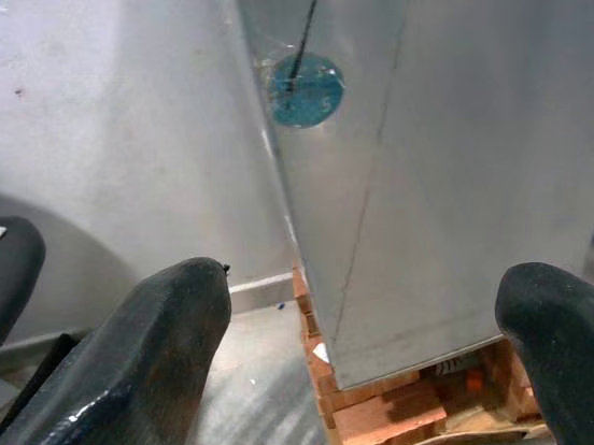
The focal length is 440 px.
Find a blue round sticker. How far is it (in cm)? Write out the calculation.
Position in the image: (303, 101)
Endpoints: (269, 90), (342, 90)
Span in the image = 342 - 269 = 73 px
Actual span ≈ 6.9 cm
Depth = focal length × actual span / span in the image = 440 × 6.9 / 73 = 41.6 cm
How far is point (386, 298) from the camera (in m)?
0.60
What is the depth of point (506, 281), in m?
0.10
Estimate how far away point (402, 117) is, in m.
0.45
